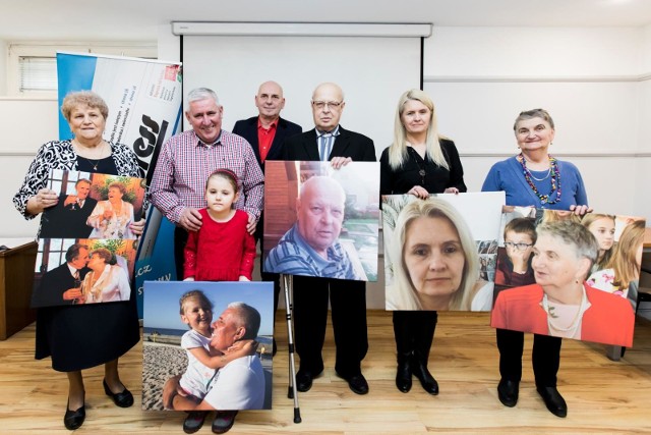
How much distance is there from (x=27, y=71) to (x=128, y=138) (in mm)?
2411

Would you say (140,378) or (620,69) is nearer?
(140,378)

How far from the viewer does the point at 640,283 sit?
3.82m

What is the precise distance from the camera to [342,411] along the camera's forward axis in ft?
7.97

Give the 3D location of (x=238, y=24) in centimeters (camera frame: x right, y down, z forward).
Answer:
(-70, -155, 395)

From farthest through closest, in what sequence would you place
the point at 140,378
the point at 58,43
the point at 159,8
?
the point at 58,43
the point at 159,8
the point at 140,378

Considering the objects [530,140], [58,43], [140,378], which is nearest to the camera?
[530,140]

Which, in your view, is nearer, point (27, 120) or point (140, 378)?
point (140, 378)

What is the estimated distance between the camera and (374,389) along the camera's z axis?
267cm

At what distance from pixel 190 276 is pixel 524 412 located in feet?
5.81

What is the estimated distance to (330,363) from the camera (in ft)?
9.95

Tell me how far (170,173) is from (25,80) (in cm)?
347

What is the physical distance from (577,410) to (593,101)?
9.17 ft

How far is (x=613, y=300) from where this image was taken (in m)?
2.19

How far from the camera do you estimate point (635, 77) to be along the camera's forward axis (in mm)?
4129

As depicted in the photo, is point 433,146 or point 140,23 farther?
point 140,23

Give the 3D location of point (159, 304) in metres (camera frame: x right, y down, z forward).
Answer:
(-0.72, 0.37, 2.12)

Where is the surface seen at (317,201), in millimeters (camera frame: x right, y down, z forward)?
(-36, -77, 2311)

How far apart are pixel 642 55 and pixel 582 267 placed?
291 centimetres

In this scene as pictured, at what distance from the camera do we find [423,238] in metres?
2.42

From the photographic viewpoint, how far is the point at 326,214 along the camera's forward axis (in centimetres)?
231

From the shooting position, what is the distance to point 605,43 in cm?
413

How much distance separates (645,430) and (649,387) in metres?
0.59
